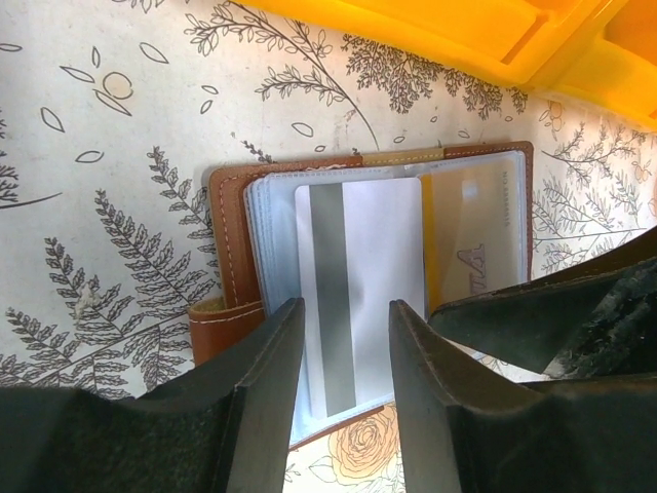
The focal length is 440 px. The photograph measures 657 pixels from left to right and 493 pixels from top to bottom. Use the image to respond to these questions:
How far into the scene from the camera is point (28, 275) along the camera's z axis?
120mm

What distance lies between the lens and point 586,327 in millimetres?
166

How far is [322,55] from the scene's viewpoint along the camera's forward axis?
157 millimetres

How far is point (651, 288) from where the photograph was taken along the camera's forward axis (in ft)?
0.50

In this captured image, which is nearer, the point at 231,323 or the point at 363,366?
the point at 231,323

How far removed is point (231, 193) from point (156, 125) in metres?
0.03

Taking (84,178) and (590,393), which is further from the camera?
(84,178)

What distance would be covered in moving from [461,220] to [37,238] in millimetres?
149

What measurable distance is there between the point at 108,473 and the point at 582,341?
0.18m

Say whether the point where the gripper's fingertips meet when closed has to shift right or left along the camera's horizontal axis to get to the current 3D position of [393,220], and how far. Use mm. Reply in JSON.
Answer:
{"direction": "right", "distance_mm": 19}

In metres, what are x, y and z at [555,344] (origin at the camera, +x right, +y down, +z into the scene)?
(0.092, 0.040, 0.173)

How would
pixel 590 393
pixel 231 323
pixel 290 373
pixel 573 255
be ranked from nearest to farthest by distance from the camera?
1. pixel 590 393
2. pixel 290 373
3. pixel 231 323
4. pixel 573 255

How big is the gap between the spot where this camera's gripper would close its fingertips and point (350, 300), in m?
0.01

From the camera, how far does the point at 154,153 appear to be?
0.13 meters

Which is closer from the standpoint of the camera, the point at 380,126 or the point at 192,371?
the point at 192,371

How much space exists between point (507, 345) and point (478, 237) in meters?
0.05

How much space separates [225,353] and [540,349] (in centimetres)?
13.6

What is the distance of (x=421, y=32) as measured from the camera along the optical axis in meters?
0.14

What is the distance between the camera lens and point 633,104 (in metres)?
0.20

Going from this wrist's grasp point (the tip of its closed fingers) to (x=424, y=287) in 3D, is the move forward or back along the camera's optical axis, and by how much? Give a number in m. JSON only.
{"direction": "forward", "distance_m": 0.031}

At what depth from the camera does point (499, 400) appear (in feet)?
0.22

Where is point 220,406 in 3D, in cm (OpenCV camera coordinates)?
(-1.5, 2.3, 6.3)

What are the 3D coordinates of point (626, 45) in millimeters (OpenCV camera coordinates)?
(166, -111, 234)

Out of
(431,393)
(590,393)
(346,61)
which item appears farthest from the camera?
(346,61)

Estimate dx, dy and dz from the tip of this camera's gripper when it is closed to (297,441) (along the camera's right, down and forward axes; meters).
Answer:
(-0.018, 0.052, 0.014)

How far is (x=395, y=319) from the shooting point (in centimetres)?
12.8

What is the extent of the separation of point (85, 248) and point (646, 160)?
13.16 inches
